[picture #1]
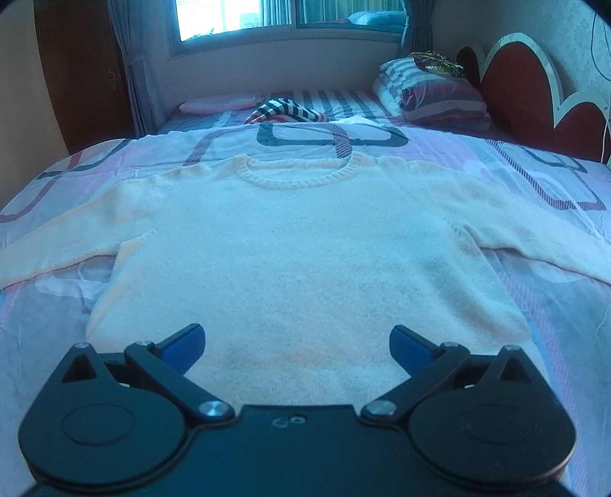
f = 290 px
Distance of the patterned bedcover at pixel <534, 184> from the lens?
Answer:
Roughly 34.8 cm.
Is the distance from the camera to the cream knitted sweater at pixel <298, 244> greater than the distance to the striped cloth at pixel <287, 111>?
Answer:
no
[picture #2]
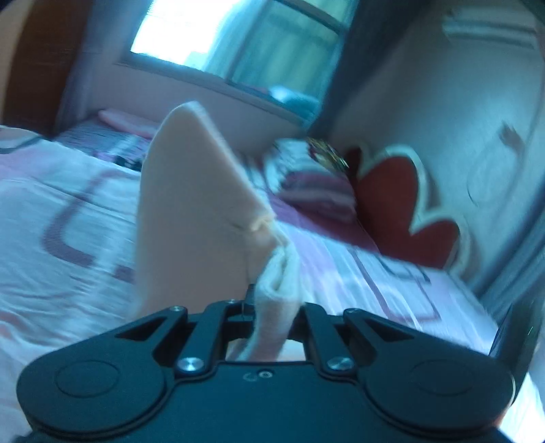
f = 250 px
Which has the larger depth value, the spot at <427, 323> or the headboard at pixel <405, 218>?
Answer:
the headboard at pixel <405, 218>
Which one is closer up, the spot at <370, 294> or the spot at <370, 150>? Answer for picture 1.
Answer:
The spot at <370, 294> is closest.
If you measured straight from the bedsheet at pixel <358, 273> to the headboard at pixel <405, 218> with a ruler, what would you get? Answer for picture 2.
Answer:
They're about 100.7 cm apart.
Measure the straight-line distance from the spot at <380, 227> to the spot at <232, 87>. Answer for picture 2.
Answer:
Approximately 146.2 cm.
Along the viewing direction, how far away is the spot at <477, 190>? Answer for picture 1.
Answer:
32.1 cm or so.
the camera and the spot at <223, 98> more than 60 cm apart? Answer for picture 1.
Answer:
yes
